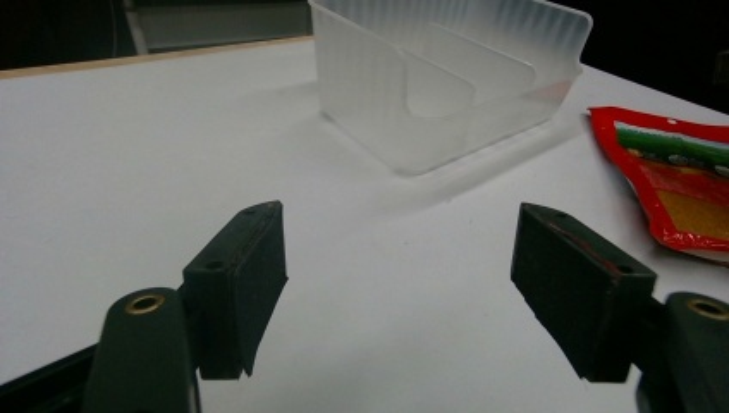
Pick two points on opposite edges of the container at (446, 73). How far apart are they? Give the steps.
Actual size ≈ 22.6 cm
Opposite edges: (318, 86), (569, 86)
Size in pixels = 569 − 318 = 251 px
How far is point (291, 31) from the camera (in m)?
1.79
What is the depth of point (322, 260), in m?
0.21
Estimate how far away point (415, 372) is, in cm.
17.1
